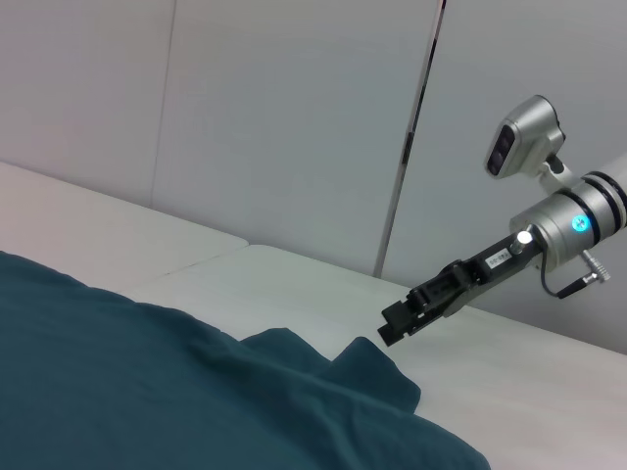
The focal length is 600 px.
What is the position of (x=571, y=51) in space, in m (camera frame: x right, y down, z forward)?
(0.314, -0.224, 0.716)

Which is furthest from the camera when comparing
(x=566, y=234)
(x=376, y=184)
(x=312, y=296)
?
(x=376, y=184)

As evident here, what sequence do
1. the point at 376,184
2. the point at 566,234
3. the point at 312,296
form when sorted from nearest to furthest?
the point at 566,234, the point at 312,296, the point at 376,184

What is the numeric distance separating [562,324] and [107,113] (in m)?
0.74

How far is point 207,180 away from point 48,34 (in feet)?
1.19

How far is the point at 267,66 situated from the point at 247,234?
0.25 m

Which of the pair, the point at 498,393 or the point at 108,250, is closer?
the point at 498,393

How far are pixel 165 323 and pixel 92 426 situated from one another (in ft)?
0.52

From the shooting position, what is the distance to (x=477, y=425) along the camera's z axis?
0.48 meters

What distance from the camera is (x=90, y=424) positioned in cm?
38.2

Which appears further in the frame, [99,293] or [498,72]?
[498,72]

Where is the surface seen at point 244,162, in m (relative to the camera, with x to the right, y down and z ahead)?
(-0.094, -0.116, 0.892)

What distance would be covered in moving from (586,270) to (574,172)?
124 mm

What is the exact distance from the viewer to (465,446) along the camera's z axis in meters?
0.42

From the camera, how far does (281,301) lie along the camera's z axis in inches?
26.30

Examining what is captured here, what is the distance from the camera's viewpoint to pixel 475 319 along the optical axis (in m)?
0.74

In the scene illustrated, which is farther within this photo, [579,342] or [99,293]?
[579,342]

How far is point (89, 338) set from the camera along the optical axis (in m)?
0.49

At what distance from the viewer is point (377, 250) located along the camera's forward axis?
0.84 meters

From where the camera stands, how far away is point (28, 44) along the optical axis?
0.99 meters

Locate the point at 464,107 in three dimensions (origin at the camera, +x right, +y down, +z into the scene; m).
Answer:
(0.202, -0.169, 0.769)

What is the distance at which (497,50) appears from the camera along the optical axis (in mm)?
745

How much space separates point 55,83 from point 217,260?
46.9 cm
